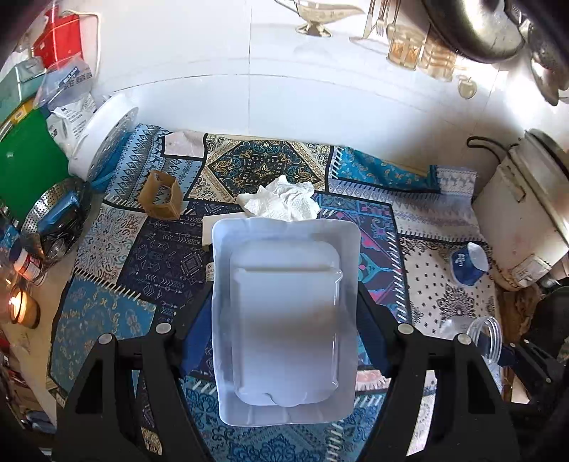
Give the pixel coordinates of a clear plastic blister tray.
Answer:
(285,313)

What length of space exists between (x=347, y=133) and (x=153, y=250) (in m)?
0.375

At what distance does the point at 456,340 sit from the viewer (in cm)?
6.1

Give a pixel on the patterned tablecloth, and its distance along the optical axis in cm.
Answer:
[142, 270], 26.5 cm

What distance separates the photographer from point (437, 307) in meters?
0.260

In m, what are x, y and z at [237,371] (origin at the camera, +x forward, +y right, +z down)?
(0.086, -0.023, 0.068)

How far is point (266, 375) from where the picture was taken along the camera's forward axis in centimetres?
8.6

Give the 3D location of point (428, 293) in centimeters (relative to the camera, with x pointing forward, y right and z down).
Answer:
(27.5, 22.4, 9.9)

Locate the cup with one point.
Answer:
[477,334]

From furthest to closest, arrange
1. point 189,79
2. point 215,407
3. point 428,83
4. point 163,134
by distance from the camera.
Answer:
point 163,134 > point 189,79 > point 428,83 > point 215,407

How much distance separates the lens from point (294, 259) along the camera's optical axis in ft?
0.338

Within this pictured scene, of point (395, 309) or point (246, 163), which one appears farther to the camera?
point (246, 163)

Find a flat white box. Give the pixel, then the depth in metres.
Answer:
(221,227), 0.105 metres

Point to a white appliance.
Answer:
(526, 220)

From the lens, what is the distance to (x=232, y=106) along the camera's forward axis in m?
0.336

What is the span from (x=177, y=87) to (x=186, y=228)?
0.865 ft

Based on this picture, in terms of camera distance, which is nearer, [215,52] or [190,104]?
[215,52]

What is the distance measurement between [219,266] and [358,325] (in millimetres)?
75

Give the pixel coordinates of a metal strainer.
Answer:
(53,220)

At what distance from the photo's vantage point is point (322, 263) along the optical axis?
0.336 feet

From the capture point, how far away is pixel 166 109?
1.116 feet

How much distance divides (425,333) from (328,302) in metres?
0.251

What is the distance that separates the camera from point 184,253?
0.947 feet
